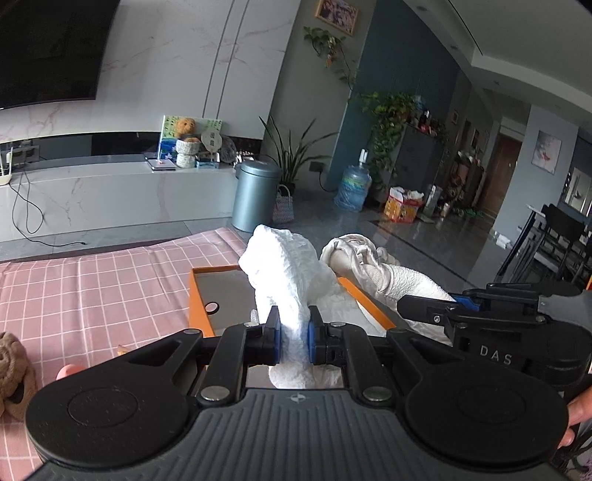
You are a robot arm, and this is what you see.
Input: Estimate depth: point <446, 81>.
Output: Approx. 2.908 m
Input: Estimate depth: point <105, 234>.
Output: Approx. 1.229 m
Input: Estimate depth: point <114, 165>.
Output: Approx. 1.272 m
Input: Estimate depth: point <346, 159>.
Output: Approx. 2.539 m
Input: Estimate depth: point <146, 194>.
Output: Approx. 1.340 m
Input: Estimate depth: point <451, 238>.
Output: Approx. 2.777 m
